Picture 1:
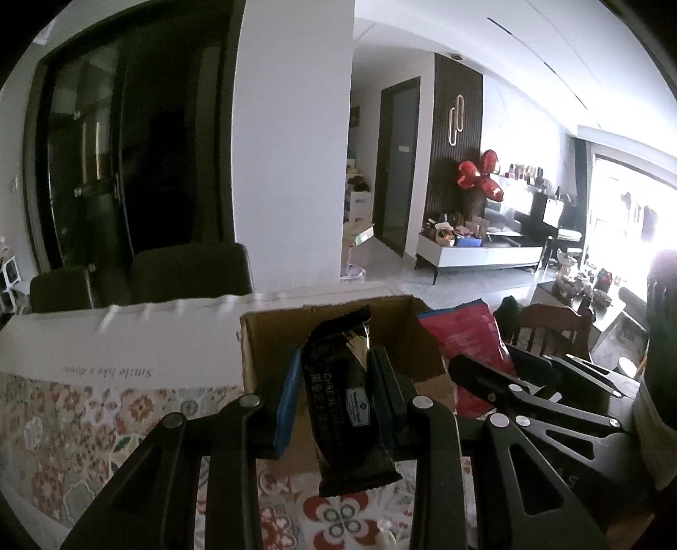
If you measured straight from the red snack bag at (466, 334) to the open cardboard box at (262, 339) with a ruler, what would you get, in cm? 23.8
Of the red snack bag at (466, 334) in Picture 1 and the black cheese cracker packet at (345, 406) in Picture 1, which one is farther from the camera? red snack bag
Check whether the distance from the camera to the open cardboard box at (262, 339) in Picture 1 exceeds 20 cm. Yes
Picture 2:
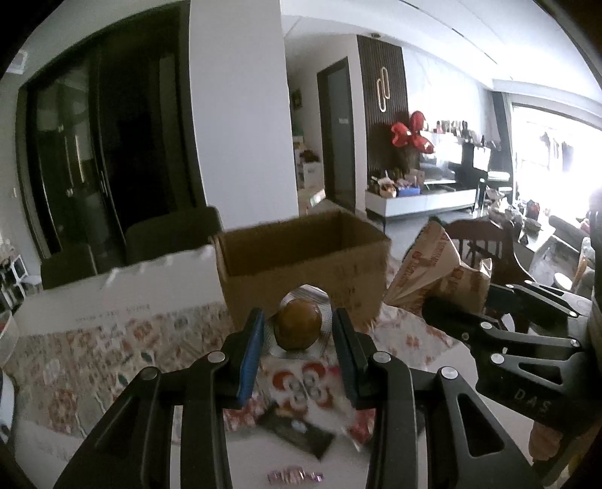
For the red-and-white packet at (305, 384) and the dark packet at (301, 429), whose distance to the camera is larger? red-and-white packet
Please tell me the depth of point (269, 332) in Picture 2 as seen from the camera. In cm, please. 11.9
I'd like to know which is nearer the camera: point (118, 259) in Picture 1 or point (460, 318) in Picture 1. point (460, 318) in Picture 1
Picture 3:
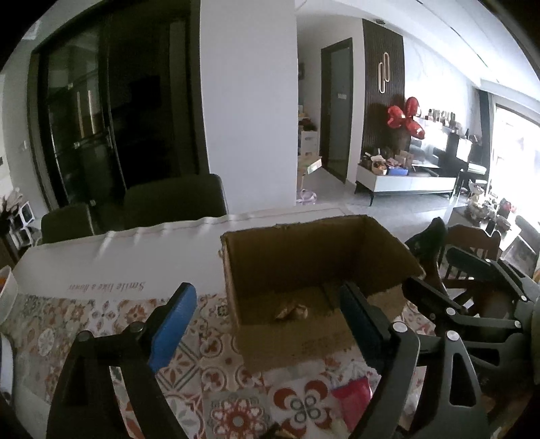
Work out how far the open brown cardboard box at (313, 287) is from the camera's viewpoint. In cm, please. 37.2
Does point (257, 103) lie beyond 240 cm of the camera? No
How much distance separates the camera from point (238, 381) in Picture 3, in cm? 23.5
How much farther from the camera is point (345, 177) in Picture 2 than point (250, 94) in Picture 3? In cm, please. 201.3
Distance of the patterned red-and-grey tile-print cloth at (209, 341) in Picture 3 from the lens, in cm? 28.8
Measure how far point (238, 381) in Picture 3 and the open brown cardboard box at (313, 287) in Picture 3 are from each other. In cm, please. 21.5
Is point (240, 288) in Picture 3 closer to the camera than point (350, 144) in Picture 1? Yes
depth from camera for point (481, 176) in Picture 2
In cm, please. 253.4
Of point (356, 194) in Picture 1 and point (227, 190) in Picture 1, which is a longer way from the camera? point (356, 194) in Picture 1
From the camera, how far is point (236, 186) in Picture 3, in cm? 136.3
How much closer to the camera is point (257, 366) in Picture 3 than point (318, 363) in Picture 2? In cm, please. 8.2
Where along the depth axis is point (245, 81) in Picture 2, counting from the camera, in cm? 105.8
